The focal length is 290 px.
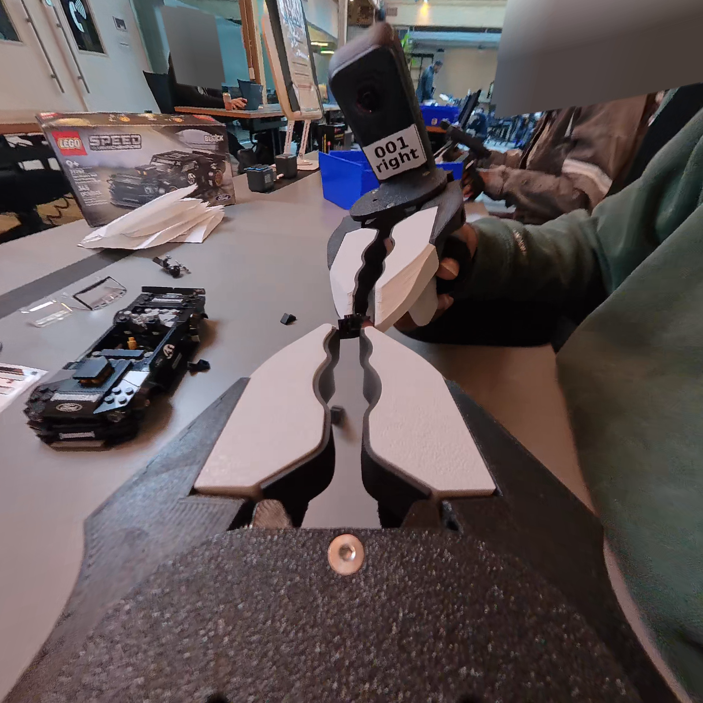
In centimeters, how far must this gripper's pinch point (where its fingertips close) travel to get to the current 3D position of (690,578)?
18.9

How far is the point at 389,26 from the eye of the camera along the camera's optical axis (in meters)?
0.160

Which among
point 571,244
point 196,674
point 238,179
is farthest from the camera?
point 238,179

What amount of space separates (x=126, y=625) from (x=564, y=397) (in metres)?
0.310

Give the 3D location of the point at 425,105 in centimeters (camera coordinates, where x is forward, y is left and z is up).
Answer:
(225.4, -56.4, 187.9)

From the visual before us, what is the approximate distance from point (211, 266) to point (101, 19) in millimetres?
6457

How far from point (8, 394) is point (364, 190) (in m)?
0.613

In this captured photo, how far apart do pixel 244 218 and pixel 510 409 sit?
0.578 m

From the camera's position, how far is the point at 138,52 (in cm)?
448.8

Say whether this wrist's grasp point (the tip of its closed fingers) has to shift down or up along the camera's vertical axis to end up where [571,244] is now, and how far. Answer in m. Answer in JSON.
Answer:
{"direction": "up", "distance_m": 0.100}

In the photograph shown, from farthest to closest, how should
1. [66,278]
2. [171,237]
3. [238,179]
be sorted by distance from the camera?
[238,179], [171,237], [66,278]

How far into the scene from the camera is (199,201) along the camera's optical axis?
48.3 cm

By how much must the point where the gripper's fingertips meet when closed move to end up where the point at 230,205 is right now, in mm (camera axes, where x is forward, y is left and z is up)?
(504, 265, 312)

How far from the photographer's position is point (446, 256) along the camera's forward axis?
0.184m

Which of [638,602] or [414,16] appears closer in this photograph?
[638,602]

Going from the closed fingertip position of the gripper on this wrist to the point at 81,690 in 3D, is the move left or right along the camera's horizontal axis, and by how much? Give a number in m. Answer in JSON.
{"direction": "left", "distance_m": 0.032}

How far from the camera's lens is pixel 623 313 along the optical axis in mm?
230

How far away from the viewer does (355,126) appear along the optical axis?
0.198 meters

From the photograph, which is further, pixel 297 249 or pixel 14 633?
pixel 297 249

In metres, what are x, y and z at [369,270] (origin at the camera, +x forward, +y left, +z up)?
(0.178, -0.011, 0.049)

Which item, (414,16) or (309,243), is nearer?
(309,243)

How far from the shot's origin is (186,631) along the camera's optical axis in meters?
0.041

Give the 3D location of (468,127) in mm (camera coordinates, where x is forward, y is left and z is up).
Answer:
(2458, -975, 1863)

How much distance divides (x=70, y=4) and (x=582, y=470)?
665.0 cm

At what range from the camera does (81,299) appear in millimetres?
320

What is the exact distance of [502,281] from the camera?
28.7 centimetres

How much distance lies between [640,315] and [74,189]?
0.728 m
